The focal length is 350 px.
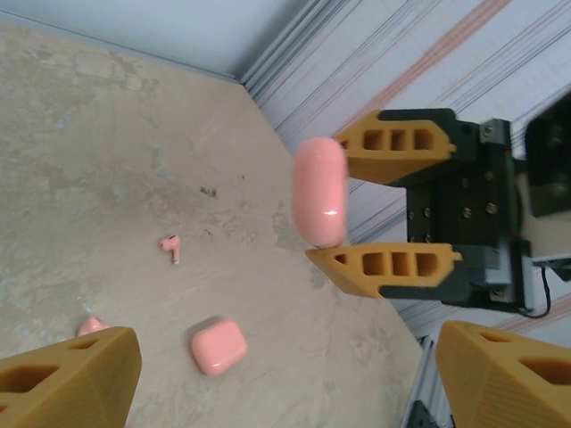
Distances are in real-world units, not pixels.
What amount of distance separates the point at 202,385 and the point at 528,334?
0.65m

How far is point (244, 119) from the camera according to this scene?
0.72m

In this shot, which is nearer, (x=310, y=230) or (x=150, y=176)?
(x=310, y=230)

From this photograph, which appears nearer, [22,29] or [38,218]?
[38,218]

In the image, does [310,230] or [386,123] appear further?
[386,123]

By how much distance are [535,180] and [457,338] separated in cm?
10.3

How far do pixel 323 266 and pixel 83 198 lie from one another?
290 millimetres

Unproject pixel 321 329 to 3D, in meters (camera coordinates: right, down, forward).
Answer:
(0.058, 0.172, 0.506)

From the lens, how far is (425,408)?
0.56 metres

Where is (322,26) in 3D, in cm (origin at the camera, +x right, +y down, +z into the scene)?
(9.1, -41.7, 77.6)

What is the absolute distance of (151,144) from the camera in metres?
0.47

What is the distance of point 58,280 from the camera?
291 mm

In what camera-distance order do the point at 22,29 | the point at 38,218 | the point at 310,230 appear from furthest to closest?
the point at 22,29
the point at 38,218
the point at 310,230

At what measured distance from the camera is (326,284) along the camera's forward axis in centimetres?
58.5

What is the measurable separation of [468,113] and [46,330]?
2.407 feet

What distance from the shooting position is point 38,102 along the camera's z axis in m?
0.38

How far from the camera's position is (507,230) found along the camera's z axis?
0.16 metres

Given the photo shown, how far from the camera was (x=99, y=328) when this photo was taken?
11.22 inches

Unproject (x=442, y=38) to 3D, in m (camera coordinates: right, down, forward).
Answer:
(0.312, -0.337, 0.670)

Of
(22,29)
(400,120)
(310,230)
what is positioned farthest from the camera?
(22,29)

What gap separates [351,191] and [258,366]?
50.3cm

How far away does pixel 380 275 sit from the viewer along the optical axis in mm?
159

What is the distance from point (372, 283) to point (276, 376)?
0.29 m
